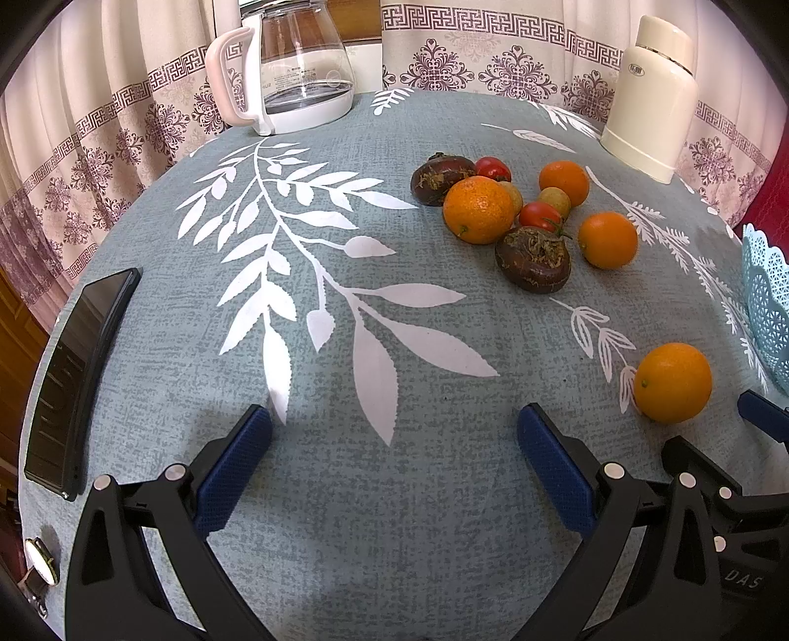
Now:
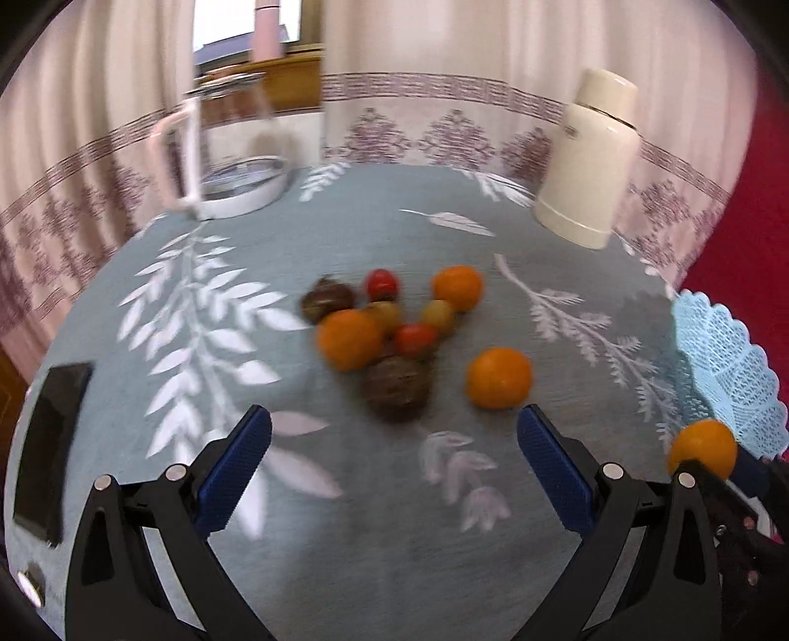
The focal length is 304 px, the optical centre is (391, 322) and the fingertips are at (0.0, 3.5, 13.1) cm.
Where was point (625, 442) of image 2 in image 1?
[723, 347]
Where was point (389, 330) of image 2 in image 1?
[516, 205]
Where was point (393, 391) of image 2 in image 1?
[541, 255]
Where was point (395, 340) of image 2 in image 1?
[523, 217]
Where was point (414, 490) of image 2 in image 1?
[572, 366]
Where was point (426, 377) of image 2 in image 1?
[566, 247]
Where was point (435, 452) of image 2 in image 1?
[584, 326]
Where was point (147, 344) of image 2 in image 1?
[216, 236]
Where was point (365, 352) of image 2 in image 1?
[503, 217]
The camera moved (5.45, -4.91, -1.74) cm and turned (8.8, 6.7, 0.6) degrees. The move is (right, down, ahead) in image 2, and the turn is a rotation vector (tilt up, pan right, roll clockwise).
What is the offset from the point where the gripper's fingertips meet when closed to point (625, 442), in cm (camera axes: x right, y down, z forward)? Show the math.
Match in image 1: (723, 347)
Lens distortion: too large to triangulate
Depth: about 15.1 cm
Right of the camera: about 16.1 cm
Down from the camera: about 8.2 cm
From the fingertips = (right, down, depth) - fingertips = (16.1, 8.2, 15.1) - (0.0, 3.5, 13.1) = (16.1, 4.7, 2.0) cm
Would the fingertips close on that exact spot? no
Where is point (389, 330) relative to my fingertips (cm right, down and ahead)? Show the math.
Match in image 1: (516, 205)
Lens distortion: too large to triangulate
Depth: about 19.8 cm
Right of the camera = (x - centre x) * depth / focal length = (389 - 391) * 19.8 / 304 = -0.1 cm
Down from the camera = (y - centre y) * depth / focal length = (330 - 322) * 19.8 / 304 = 0.5 cm
From the fingertips = (right, down, depth) - fingertips = (-0.1, 0.5, 19.8) - (0.0, 3.5, 13.1) = (-0.1, -3.0, 6.7) cm
Would the fingertips close on that exact spot? no
